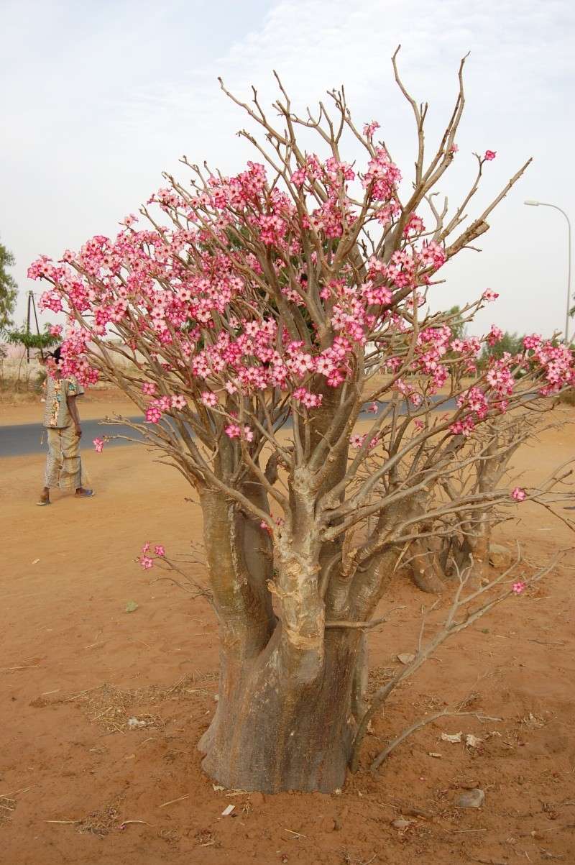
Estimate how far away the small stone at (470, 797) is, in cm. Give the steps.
Opposite edges: (457, 799), (484, 799)
Physical size ≈ 13.5 cm
Size in the image = 484 − 457 = 27 px
Focal length ≈ 740 px
Distance from the camera = focal length × physical size ÷ size in the image = 740 × 13.5 ÷ 27 = 370.0 cm
